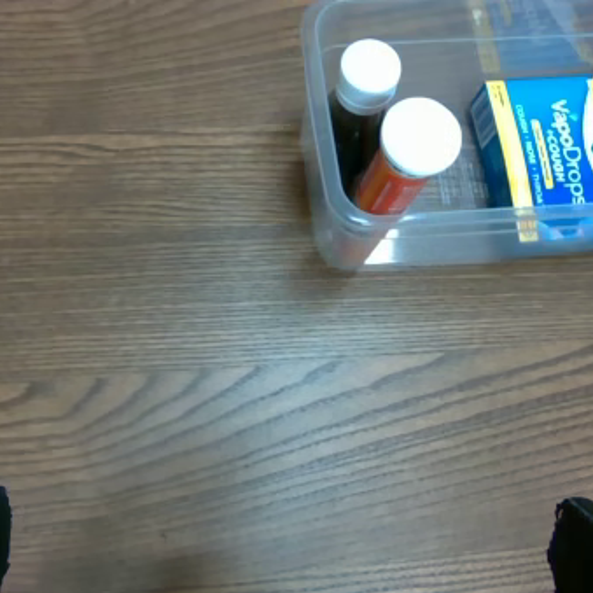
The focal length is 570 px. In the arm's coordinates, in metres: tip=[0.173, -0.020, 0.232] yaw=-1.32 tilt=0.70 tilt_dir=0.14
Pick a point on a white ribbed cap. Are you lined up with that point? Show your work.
White ribbed cap: pixel (371, 62)
Spot straight below the gripper: (234, 474)
Error right in the picture ≈ 0.055 m
Error up in the picture ≈ 0.192 m
Picture right, in the arm's axes = (cos(yaw), sin(yaw)) = (cos(-1.32), sin(-1.32)) = (0.248, -0.969)
Picture up, in the arm's axes = (-sin(yaw), cos(yaw)) = (0.969, 0.248)
Move = error right * picture right + error up * picture up = 0.055 * (0.248, -0.969) + 0.192 * (0.969, 0.248) = (0.200, -0.006) m
Target = tip + move = (0.173, -0.020) + (0.200, -0.006) = (0.373, -0.026) m
Length of the move = sqrt(0.200^2 + (-0.006)^2) = 0.200 m
Lined up (within 0.02 m)? 0.200 >= 0.02, so no
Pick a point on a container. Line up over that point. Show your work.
Container: pixel (469, 42)
Spot straight below the gripper: (234, 474)
Error right in the picture ≈ 0.129 m
Error up in the picture ≈ 0.249 m
Picture right, in the arm's axes = (cos(yaw), sin(yaw)) = (cos(-1.32), sin(-1.32)) = (0.248, -0.969)
Picture up, in the arm's axes = (-sin(yaw), cos(yaw)) = (0.969, 0.248)
Move = error right * picture right + error up * picture up = 0.129 * (0.248, -0.969) + 0.249 * (0.969, 0.248) = (0.273, -0.063) m
Target = tip + move = (0.173, -0.020) + (0.273, -0.063) = (0.446, -0.083) m
Length of the move = sqrt(0.273^2 + (-0.063)^2) = 0.280 m
Already lined up (within 0.02 m)? 0.280 >= 0.02, so no
